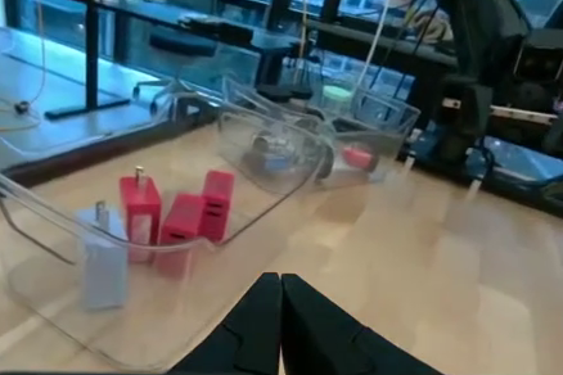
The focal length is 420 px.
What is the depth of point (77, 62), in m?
4.015
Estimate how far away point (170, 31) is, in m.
3.134
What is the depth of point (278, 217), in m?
0.464
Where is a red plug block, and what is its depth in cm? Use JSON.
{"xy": [217, 189], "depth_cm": 38.9}
